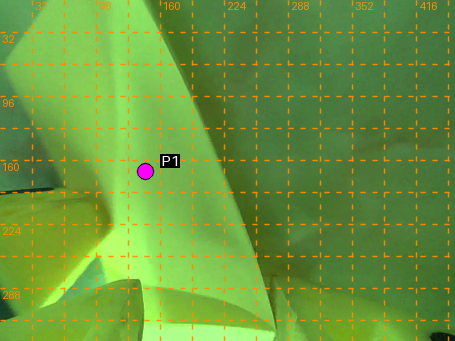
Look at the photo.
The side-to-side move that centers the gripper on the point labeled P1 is 18 mm to the left.
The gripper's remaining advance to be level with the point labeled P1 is 34 mm.
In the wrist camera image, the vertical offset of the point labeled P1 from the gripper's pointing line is 14 mm up.
